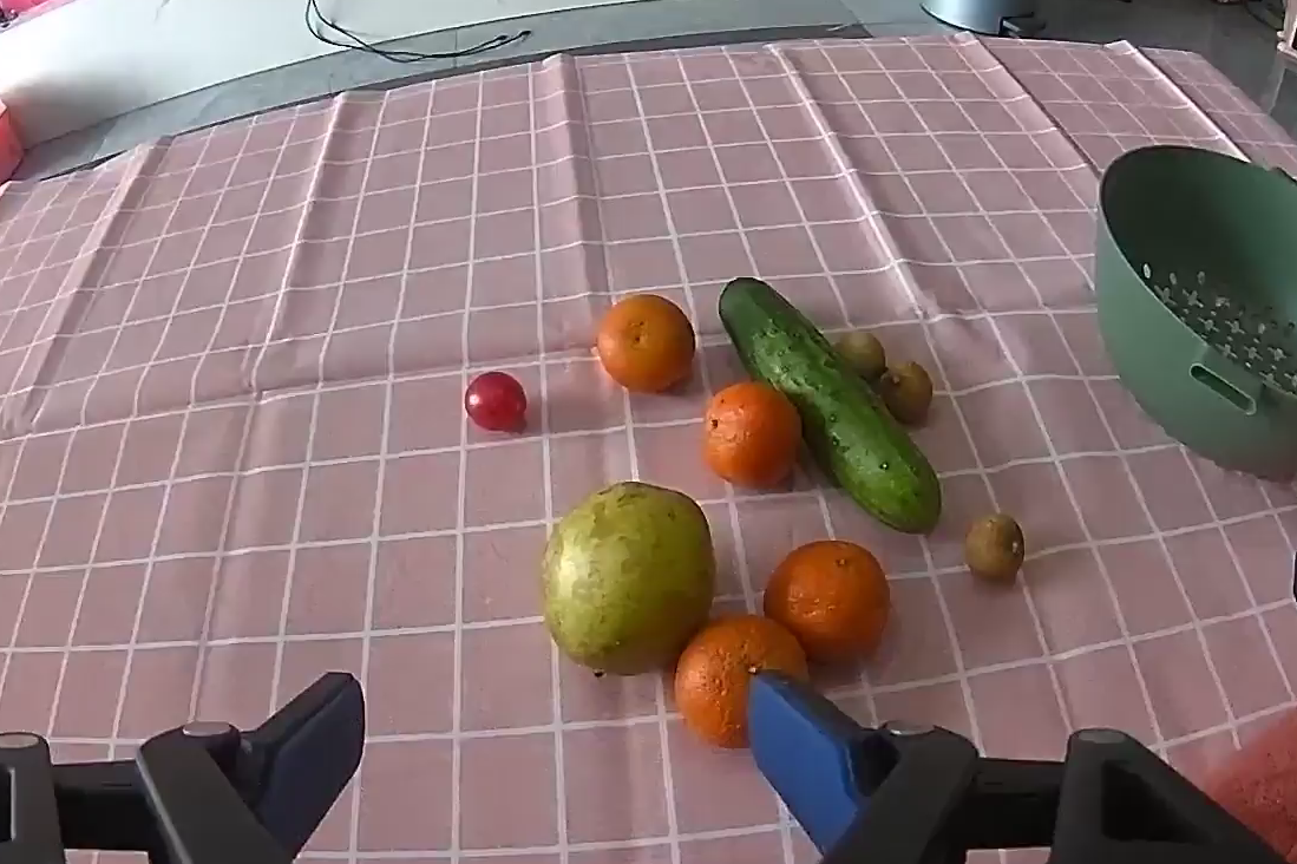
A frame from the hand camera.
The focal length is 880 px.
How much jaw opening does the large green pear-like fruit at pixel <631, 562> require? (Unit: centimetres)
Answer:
approx. 6.0 cm
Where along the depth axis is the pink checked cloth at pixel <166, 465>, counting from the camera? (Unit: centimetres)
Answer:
approx. 43.0 cm
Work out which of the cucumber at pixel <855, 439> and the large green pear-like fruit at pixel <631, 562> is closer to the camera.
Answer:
the large green pear-like fruit
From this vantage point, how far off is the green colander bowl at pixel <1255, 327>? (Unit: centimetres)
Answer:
approx. 38.6 cm
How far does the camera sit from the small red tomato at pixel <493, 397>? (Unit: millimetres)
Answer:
approx. 399 mm
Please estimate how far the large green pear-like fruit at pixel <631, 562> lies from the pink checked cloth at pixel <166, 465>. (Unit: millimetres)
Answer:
approx. 268 mm
